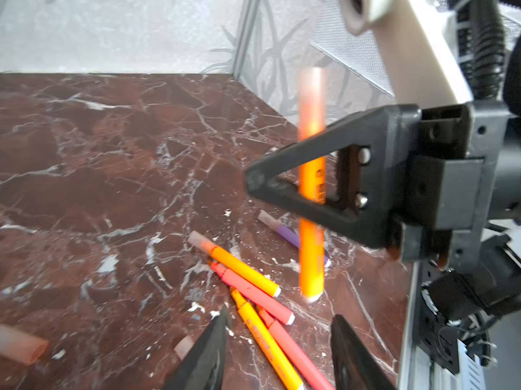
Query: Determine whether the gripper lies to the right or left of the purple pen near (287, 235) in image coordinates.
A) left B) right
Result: A) left
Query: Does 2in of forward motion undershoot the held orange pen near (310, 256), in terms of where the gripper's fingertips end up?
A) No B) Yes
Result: A) No
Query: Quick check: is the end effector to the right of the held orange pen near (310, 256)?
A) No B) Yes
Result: A) No
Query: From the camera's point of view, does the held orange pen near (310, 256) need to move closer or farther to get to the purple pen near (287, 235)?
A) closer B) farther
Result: B) farther
